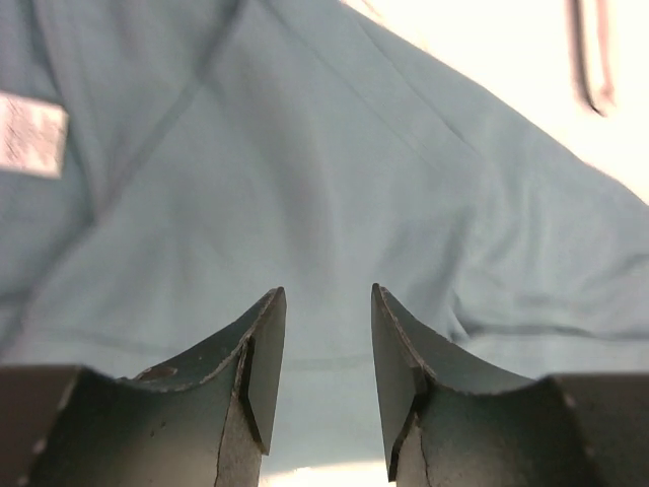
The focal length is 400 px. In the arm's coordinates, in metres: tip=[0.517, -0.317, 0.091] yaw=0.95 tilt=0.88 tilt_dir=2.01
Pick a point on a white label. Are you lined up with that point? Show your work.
White label: pixel (32, 124)
Spot straight below the gripper: (264, 266)
Gap right in the picture: about -0.091 m
Gap up in the picture: about 0.065 m
Picture right, in the arm's axes = (cos(yaw), sin(yaw)) = (cos(0.95), sin(0.95)) = (0.582, 0.813)
Picture up, in the arm's axes = (-sin(yaw), cos(yaw)) = (-0.813, 0.582)
Move = gap right * picture right + gap up * picture up = -0.091 * (0.582, 0.813) + 0.065 * (-0.813, 0.582) = (-0.106, -0.036) m
Goal = tip + move = (0.517, -0.317) + (-0.106, -0.036) = (0.411, -0.353) m
Length of the move = sqrt((-0.106)^2 + (-0.036)^2) = 0.112 m
Lined up (within 0.02 m)? 0.112 >= 0.02, so no
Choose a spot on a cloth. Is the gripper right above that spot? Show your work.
Cloth: pixel (262, 144)
Spot straight below the gripper: (264, 266)
Gap right in the picture: about -0.001 m
Gap up in the picture: about 0.061 m
Picture right, in the arm's axes = (cos(yaw), sin(yaw)) = (cos(0.95), sin(0.95)) = (0.582, 0.813)
Picture up, in the arm's axes = (-sin(yaw), cos(yaw)) = (-0.813, 0.582)
Move = gap right * picture right + gap up * picture up = -0.001 * (0.582, 0.813) + 0.061 * (-0.813, 0.582) = (-0.050, 0.035) m
Goal = tip + move = (0.517, -0.317) + (-0.050, 0.035) = (0.467, -0.282) m
Length of the move = sqrt((-0.050)^2 + 0.035^2) = 0.061 m
Lined up (within 0.02 m)? 0.061 >= 0.02, so no
